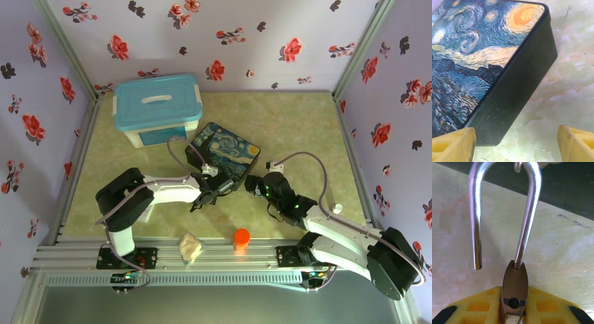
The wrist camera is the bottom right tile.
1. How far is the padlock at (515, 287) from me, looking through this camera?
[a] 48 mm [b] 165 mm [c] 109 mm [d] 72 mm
[d]
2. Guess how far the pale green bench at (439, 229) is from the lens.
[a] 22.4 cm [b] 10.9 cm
[b]
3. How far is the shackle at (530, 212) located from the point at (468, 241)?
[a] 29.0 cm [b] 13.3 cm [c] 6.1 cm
[c]
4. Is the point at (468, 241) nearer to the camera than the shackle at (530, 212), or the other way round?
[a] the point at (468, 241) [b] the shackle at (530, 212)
[b]
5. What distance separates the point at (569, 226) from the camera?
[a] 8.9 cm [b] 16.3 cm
[a]
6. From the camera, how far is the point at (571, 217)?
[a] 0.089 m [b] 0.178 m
[a]
